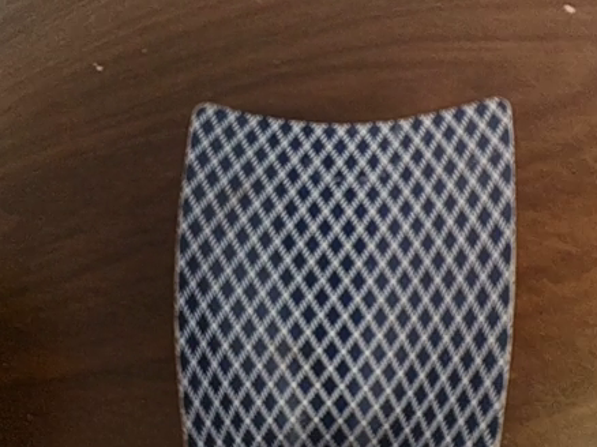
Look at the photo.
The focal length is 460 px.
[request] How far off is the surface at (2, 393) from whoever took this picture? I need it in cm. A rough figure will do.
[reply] 12 centimetres
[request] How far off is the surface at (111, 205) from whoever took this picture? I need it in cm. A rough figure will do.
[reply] 13 centimetres
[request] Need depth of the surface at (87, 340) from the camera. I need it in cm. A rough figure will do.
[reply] 12 centimetres
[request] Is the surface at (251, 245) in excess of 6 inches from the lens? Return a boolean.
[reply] false
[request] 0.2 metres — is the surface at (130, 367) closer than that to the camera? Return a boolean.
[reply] true
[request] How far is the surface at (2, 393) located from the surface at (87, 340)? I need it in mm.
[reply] 43 millimetres
